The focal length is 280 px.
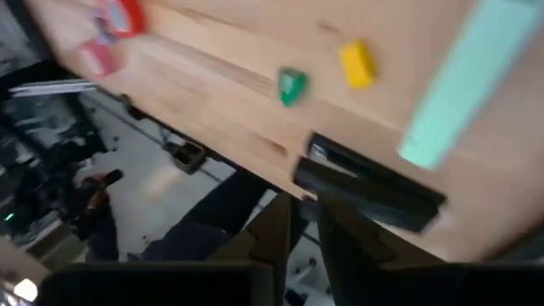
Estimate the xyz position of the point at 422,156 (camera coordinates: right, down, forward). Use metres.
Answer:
(0.108, 0.003, 0.203)

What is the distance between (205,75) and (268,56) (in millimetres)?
116

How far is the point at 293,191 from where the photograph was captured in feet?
1.413

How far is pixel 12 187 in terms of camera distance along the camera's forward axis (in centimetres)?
68.7

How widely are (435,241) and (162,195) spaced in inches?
119.04

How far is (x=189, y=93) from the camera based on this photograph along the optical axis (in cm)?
42.7

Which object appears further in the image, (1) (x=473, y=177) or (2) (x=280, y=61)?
(2) (x=280, y=61)

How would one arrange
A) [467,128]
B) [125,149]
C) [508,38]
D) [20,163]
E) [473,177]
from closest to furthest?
[508,38] → [467,128] → [473,177] → [20,163] → [125,149]

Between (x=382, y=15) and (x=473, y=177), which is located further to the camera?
(x=473, y=177)

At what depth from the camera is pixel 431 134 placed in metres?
0.192

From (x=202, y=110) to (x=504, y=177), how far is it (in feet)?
1.225

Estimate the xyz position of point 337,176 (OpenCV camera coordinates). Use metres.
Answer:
(0.068, 0.024, 0.294)

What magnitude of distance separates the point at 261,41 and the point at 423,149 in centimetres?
18.7

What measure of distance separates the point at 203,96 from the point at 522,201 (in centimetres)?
37.9

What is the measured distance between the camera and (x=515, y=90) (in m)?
0.192

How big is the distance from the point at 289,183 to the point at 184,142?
202 millimetres

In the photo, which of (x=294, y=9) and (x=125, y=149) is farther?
(x=125, y=149)

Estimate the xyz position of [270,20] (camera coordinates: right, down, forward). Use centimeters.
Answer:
(-0.2, -12.6, 27.0)

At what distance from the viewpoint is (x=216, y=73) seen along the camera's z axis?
0.361 metres

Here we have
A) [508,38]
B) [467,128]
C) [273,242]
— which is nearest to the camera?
[273,242]

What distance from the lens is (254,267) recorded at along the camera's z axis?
36mm

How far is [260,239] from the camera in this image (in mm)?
68

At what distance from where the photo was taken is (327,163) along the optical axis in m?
0.326
